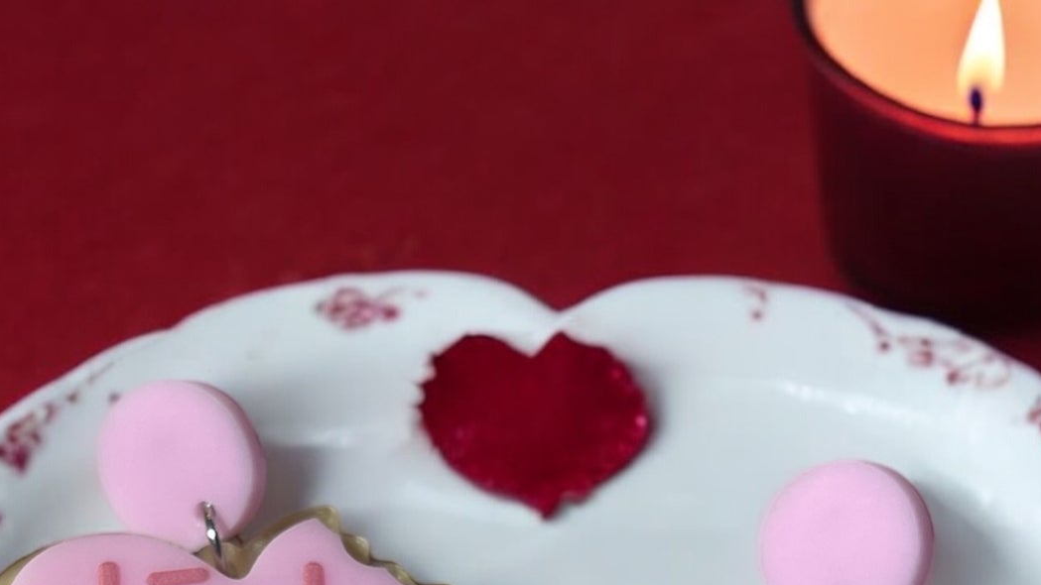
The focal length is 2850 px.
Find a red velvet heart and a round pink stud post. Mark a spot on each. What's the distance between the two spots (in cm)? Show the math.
Red velvet heart: pixel (535, 417), depth ~ 25.9 cm
Round pink stud post: pixel (846, 546), depth ~ 24.5 cm
Offset across the image ~ 3.0 cm
Depth offset = 25.9 - 24.5 = 1.4 cm
Straight-line distance = sqrt(offset across the image**2 + depth offset**2) = sqrt(3.0**2 + 1.4**2) = 3.3 cm
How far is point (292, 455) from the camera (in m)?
0.263
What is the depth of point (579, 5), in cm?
31.5
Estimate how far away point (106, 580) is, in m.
0.242
